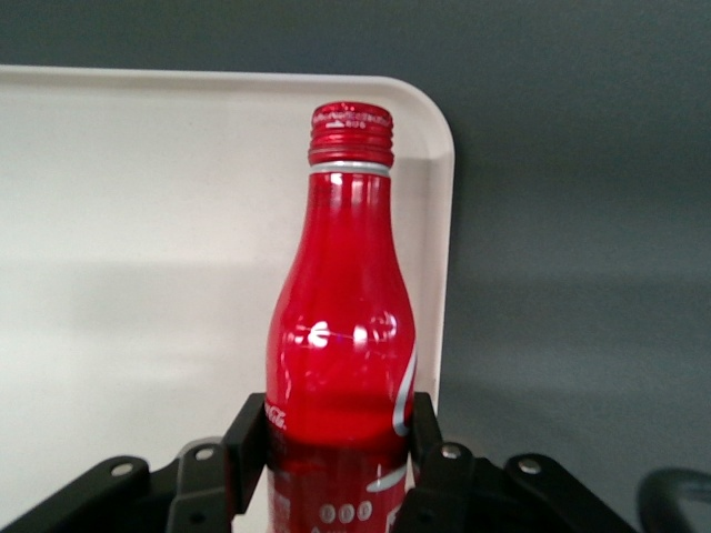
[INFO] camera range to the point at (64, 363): 21.4cm
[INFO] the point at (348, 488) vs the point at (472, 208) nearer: the point at (348, 488)
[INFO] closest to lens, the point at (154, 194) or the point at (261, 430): the point at (261, 430)
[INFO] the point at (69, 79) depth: 20.1cm
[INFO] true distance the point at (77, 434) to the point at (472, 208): 22.8cm
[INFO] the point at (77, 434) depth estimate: 21.6cm
